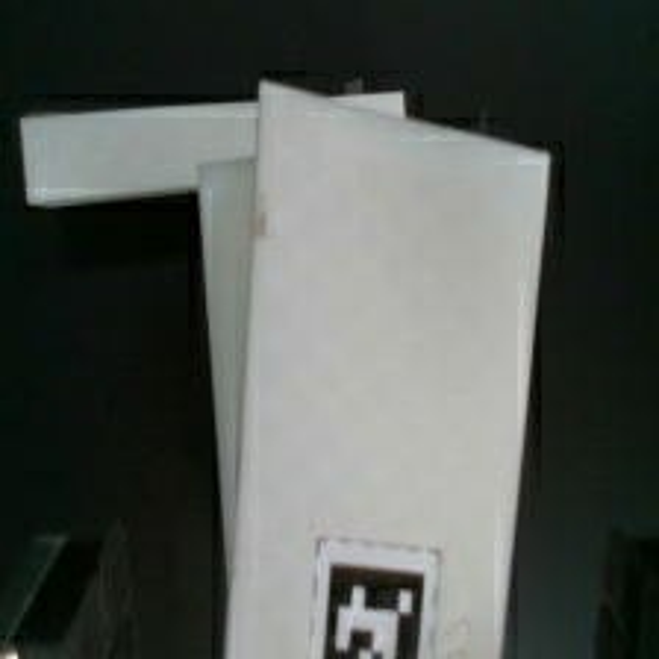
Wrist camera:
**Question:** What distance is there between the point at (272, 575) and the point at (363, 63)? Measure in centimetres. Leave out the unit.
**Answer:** 19.8

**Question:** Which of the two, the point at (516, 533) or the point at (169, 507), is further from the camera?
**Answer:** point at (516, 533)

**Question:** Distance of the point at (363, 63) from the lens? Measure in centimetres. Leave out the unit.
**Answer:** 25.2

